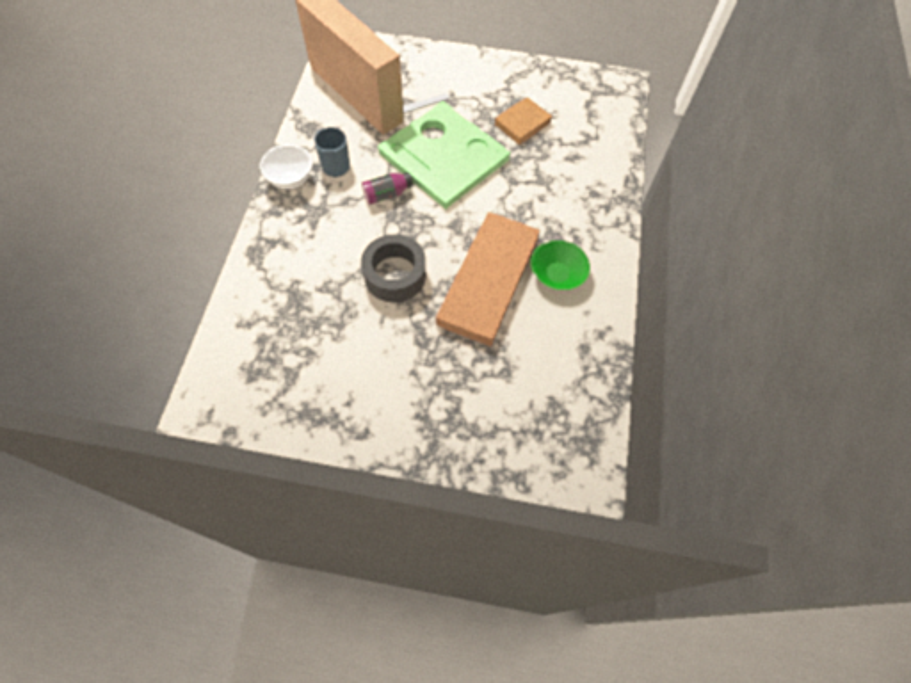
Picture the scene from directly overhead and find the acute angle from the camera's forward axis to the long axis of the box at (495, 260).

approximately 20 degrees

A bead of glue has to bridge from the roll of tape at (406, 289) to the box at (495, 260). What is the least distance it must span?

approximately 2 inches

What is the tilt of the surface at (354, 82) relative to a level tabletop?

approximately 90 degrees

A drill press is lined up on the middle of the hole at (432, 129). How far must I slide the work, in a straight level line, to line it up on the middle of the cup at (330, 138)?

approximately 8 inches

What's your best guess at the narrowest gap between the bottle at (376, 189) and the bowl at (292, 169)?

approximately 4 inches

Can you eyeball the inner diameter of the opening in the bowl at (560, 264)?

approximately 4 inches

